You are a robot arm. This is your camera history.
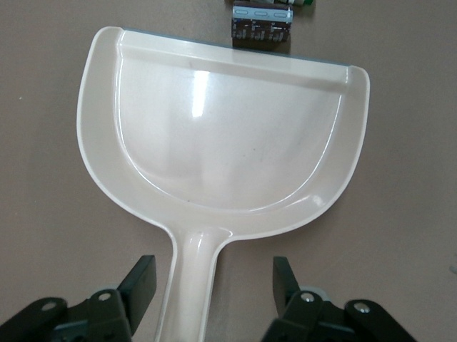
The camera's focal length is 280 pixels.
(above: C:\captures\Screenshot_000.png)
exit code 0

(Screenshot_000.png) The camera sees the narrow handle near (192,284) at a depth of 7.0 in.
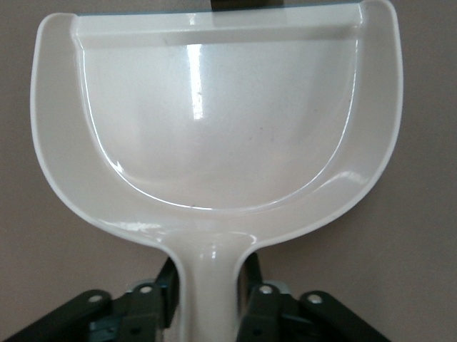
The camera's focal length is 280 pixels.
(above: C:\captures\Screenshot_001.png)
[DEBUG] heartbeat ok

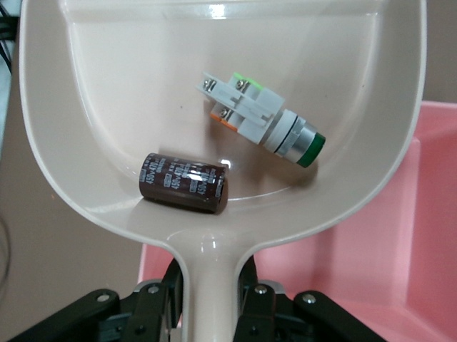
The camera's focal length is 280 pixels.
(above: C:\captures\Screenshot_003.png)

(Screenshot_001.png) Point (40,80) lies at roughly 6.8 in from the camera.
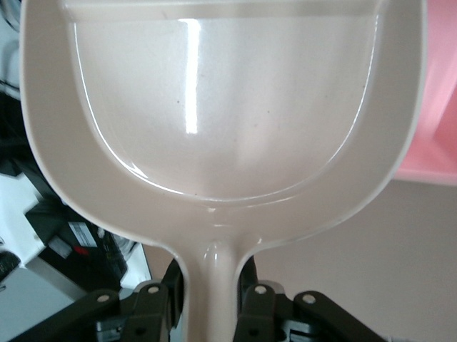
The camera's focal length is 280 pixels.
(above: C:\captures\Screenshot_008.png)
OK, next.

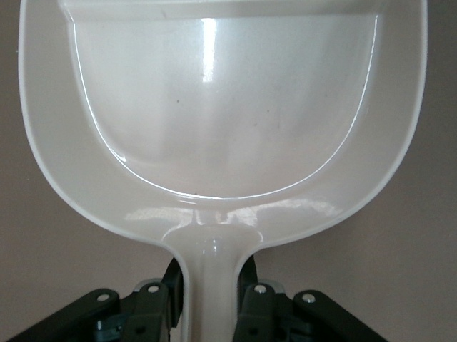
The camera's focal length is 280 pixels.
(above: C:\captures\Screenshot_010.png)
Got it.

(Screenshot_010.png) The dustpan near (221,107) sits 8.1 in from the camera.
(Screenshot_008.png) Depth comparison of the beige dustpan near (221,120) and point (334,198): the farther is the beige dustpan near (221,120).
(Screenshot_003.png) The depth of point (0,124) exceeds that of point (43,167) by 9.5 in.
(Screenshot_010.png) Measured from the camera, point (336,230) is 9.1 in away.
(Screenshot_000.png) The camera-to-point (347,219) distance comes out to 9.9 in.
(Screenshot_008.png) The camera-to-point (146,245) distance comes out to 28.3 in.
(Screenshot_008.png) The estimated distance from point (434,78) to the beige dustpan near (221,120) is 13.9 in.
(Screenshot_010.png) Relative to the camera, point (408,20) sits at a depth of 6.7 in.
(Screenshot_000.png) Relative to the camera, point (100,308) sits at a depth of 4.1 in.
